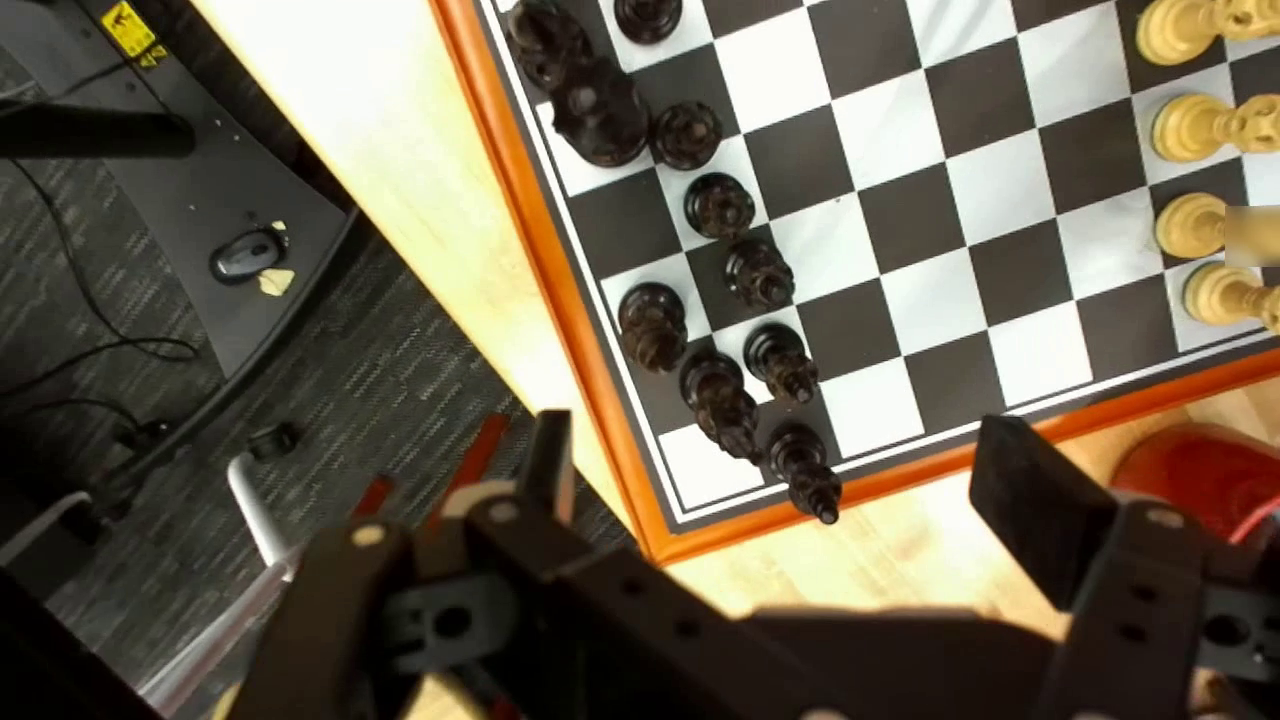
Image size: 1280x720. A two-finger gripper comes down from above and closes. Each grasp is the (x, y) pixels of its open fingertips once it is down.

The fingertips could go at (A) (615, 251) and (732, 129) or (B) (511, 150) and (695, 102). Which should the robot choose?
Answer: B

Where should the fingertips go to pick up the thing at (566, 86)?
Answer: [[549, 169], [658, 60]]

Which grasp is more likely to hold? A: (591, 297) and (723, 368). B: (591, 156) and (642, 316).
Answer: A

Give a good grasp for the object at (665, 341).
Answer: [[654, 379], [655, 288]]

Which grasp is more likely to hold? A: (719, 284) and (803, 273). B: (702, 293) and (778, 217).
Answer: A

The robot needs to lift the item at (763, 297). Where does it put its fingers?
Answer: [[725, 315], [801, 239]]

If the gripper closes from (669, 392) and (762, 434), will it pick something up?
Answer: Yes

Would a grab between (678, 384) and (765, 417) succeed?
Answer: Yes

